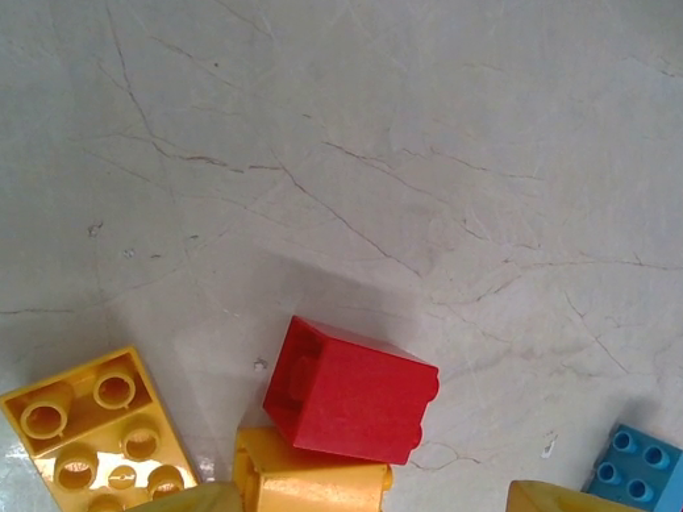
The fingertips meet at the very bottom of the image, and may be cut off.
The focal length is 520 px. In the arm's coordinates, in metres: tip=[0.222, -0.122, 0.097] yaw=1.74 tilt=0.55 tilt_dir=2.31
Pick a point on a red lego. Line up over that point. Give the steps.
Red lego: pixel (352, 392)
Spot straight below the gripper: (253, 387)
Error right in the image ~ 0.019 m
Error up in the image ~ 0.005 m
Image right, in the arm's axes = (cos(yaw), sin(yaw)) = (cos(1.74), sin(1.74)) = (-0.168, 0.986)
Image up, in the arm's axes = (-sin(yaw), cos(yaw)) = (-0.986, -0.168)
Move = error right * image right + error up * image up = 0.019 * (-0.168, 0.986) + 0.005 * (-0.986, -0.168) = (-0.008, 0.018) m
Target = tip + move = (0.222, -0.122) + (-0.008, 0.018) = (0.214, -0.104) m
Length of the move = sqrt((-0.008)**2 + 0.018**2) = 0.01970 m
Already lined up (within 0.02 m)? 0.01970 < 0.02, so yes
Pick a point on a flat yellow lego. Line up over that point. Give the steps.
Flat yellow lego: pixel (94, 437)
Spot straight below the gripper: (253, 387)
Error right in the image ~ -0.045 m
Error up in the image ~ -0.001 m
Image right, in the arm's axes = (cos(yaw), sin(yaw)) = (cos(1.74), sin(1.74)) = (-0.168, 0.986)
Image up, in the arm's axes = (-sin(yaw), cos(yaw)) = (-0.986, -0.168)
Move = error right * image right + error up * image up = -0.045 * (-0.168, 0.986) + (-0.001) * (-0.986, -0.168) = (0.009, -0.044) m
Target = tip + move = (0.222, -0.122) + (0.009, -0.044) = (0.231, -0.166) m
Length of the move = sqrt(0.009**2 + (-0.044)**2) = 0.045 m
Already lined up (within 0.02 m)? 0.045 >= 0.02, so no
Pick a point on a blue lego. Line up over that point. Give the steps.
Blue lego: pixel (640, 471)
Spot straight below the gripper: (253, 387)
Error right in the image ~ 0.164 m
Error up in the image ~ -0.057 m
Image right, in the arm's axes = (cos(yaw), sin(yaw)) = (cos(1.74), sin(1.74)) = (-0.168, 0.986)
Image up, in the arm's axes = (-sin(yaw), cos(yaw)) = (-0.986, -0.168)
Move = error right * image right + error up * image up = 0.164 * (-0.168, 0.986) + (-0.057) * (-0.986, -0.168) = (0.029, 0.171) m
Target = tip + move = (0.222, -0.122) + (0.029, 0.171) = (0.251, 0.049) m
Length of the move = sqrt(0.029**2 + 0.171**2) = 0.173 m
Already lined up (within 0.02 m)? 0.173 >= 0.02, so no
